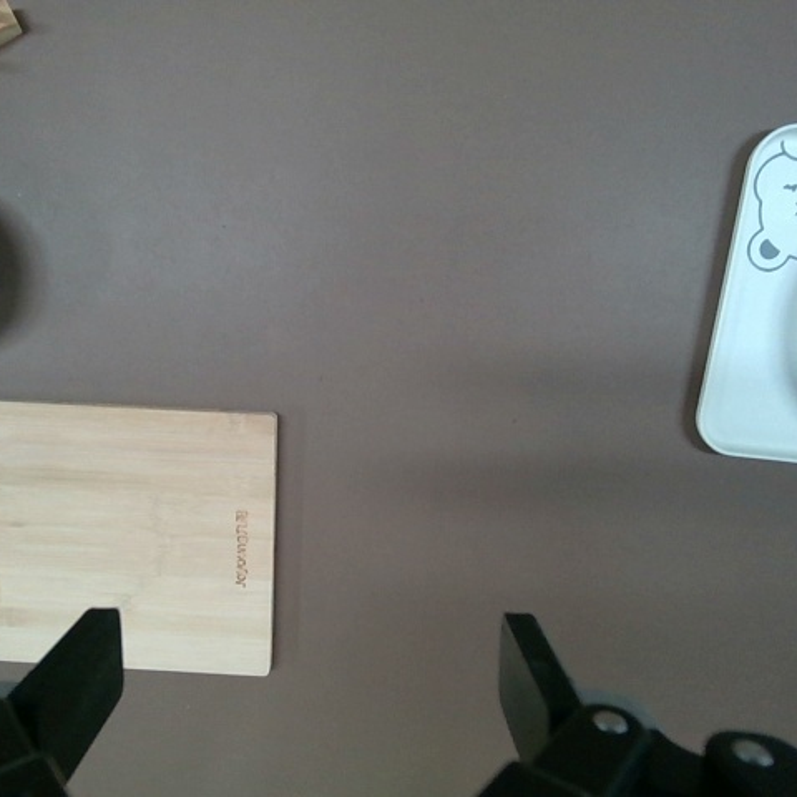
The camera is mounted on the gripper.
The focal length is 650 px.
### Which side would I find the cutting board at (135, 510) on relative to my fingers, left or right?
left

### Please estimate how far the cutting board lies ahead of the gripper tips along its pointing axis. Report lengths in inches.
15.1

